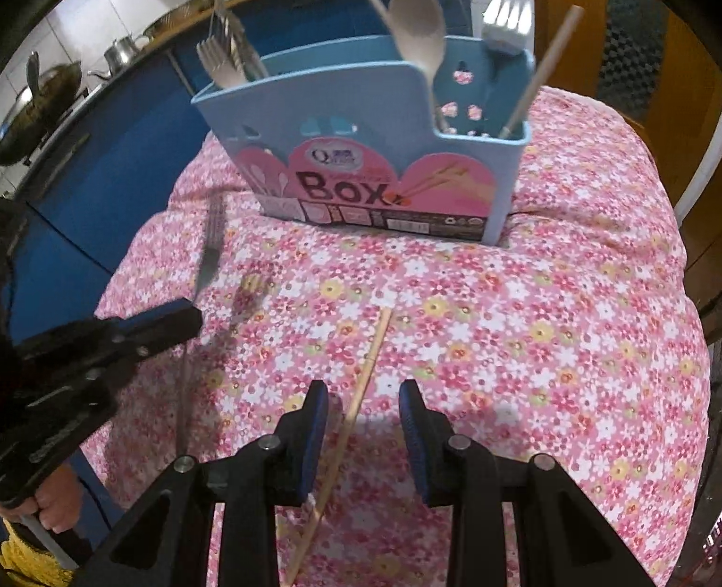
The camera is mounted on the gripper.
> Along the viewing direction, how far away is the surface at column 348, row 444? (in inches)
5.0 inches
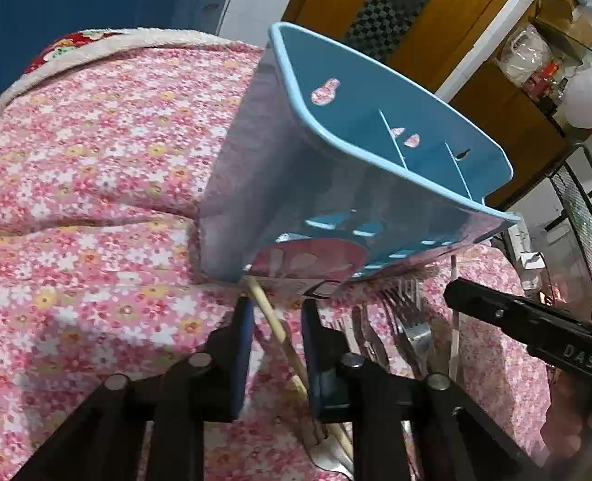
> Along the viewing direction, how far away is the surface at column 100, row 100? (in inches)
6.7 inches
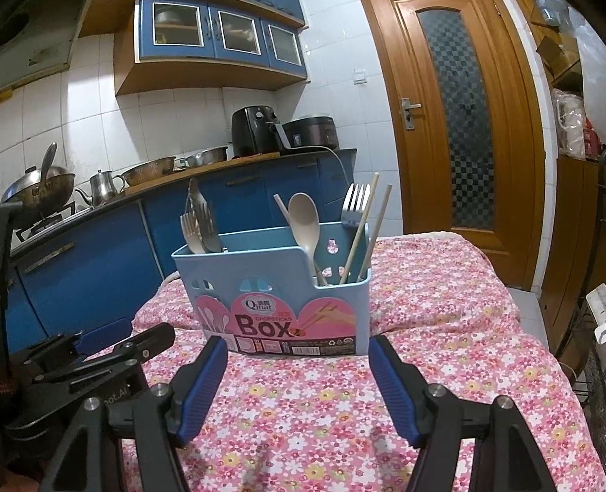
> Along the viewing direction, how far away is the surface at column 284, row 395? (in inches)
7.3 inches
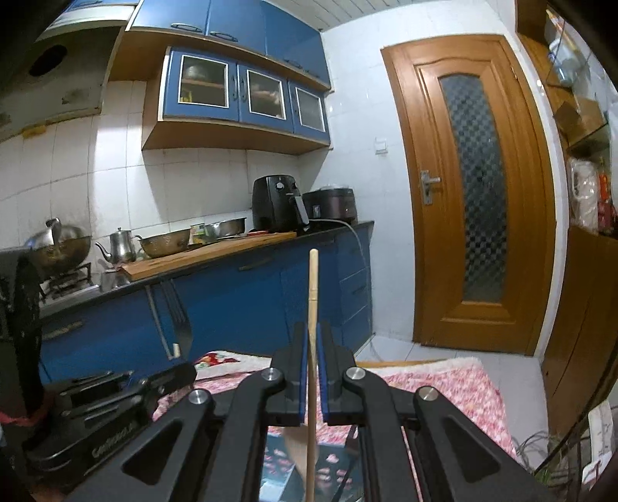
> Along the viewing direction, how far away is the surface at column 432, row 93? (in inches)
35.7 inches
